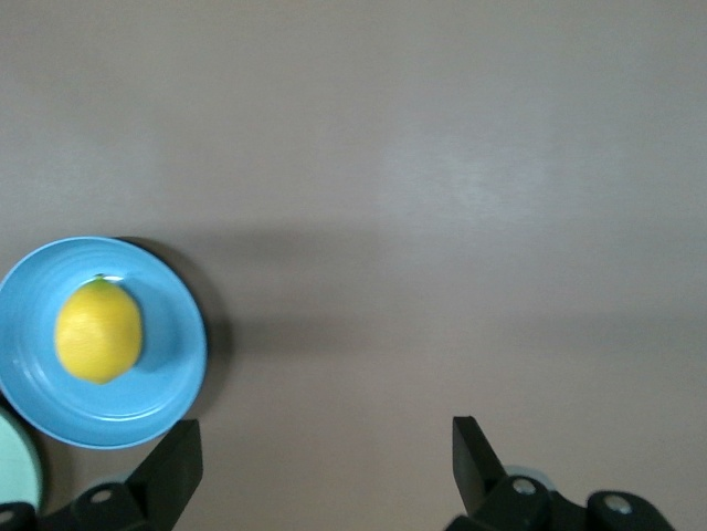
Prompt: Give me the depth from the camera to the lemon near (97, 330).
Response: I'd estimate 340 millimetres.

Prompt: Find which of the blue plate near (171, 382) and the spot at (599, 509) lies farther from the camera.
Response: The blue plate near (171, 382), it's more distant.

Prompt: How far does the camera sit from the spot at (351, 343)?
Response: 399 millimetres from the camera.

